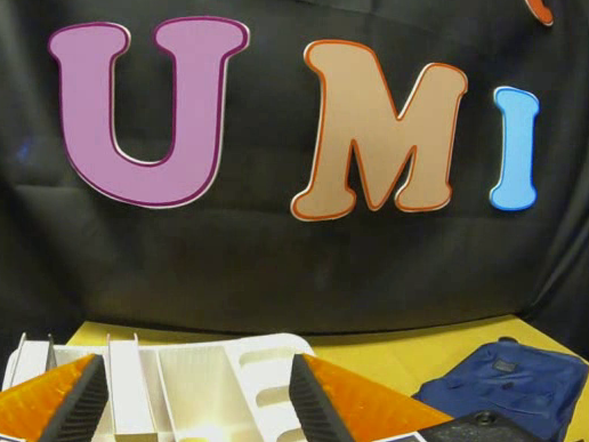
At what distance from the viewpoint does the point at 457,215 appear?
2.167 feet

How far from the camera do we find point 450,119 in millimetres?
580

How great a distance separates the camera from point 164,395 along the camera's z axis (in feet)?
1.098

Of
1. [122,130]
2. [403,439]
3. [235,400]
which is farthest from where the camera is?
[122,130]

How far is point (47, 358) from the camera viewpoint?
252 mm

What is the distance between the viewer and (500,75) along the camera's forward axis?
59.3 cm

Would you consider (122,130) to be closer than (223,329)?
Yes

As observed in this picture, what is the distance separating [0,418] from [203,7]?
56.6 centimetres

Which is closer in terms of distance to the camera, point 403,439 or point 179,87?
point 403,439

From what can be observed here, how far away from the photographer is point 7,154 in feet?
1.385

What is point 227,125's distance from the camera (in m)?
0.501

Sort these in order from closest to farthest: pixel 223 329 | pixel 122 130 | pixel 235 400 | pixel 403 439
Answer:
pixel 403 439
pixel 235 400
pixel 122 130
pixel 223 329

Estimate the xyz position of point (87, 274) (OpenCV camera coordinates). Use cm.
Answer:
(-36.0, 11.5, 56.6)

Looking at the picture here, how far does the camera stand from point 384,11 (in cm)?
49.7

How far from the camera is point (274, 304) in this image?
2.146 feet

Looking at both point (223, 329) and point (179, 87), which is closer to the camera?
point (179, 87)

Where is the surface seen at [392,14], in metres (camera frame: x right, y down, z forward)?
(0.184, -0.373, 0.501)

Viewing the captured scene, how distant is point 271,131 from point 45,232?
41.8 centimetres

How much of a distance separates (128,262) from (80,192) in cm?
15.7

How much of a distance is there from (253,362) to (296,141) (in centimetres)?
35.0

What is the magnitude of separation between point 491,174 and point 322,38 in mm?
436

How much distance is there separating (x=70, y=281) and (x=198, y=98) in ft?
1.447

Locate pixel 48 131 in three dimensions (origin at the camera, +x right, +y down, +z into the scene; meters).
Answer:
(-0.367, -0.154, 0.447)
